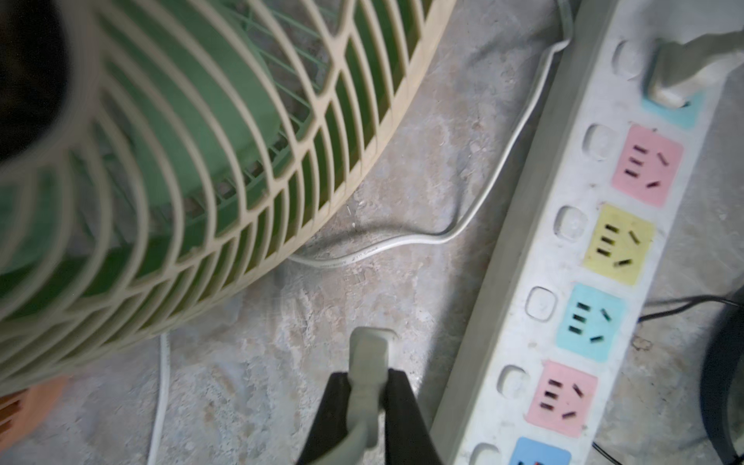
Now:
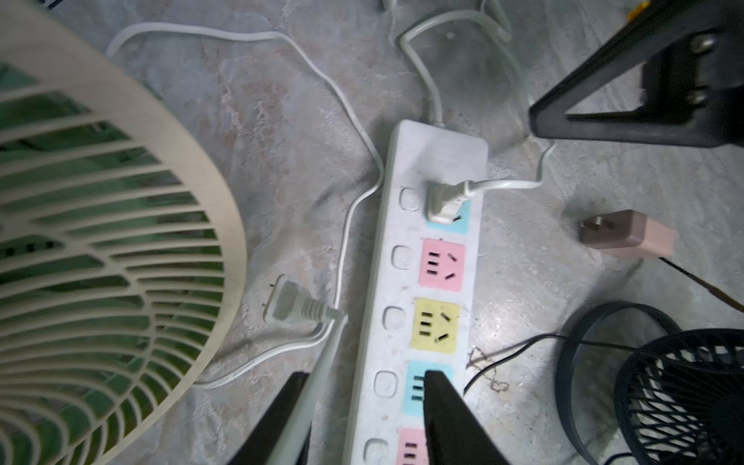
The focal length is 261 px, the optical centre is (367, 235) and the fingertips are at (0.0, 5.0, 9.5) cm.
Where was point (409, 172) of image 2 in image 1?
[637, 17]
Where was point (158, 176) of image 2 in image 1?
out of view
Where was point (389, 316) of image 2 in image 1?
[568, 217]
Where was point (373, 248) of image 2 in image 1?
[530, 136]
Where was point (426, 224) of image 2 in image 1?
[641, 102]
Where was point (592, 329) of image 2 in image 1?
out of view
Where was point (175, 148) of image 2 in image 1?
out of view
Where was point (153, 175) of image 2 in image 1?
out of view
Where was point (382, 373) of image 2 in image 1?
[539, 290]
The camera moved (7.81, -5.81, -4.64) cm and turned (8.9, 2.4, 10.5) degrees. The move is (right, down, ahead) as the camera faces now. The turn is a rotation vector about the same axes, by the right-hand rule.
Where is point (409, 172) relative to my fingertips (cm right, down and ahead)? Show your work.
In image 1: (637, 17)
Lens distortion: small
Corrected for the turn = (637, 17) rotated by (-8.9, -2.4, -10.5) degrees = (553, 48)
Parallax in x = 553 − 409 = 144 px
Pixels from centre = 553 − 367 = 186 px
Depth = (focal length × move right − pixels from centre × move ahead) ÷ parallax = (261 × 7.81 − 186 × (-4.64)) ÷ 144 = (2038.41 − (-863.04)) ÷ 144 = 2901.45 ÷ 144 = 20.1 cm
Right of the camera ≈ 3.2 cm
Down from the camera ≈ -4.6 cm
From the fingertips = (right, down, depth) − fingertips = (3.2, -4.6, 20.1) − (0.0, 5.0, 9.5) = (3.2, -9.6, 10.6) cm
Between the fingers? no
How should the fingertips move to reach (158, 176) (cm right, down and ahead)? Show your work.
In image 1: out of view, so can't triangulate
Depth by eye ≈ 10.4 cm
Right of the camera ≈ -8.4 cm
Down from the camera ≈ -2.2 cm
From the fingertips = (right, down, depth) − fingertips = (-8.4, -2.2, 10.4) − (0.0, 5.0, 9.5) = (-8.4, -7.2, 0.9) cm
Between the fingers? no
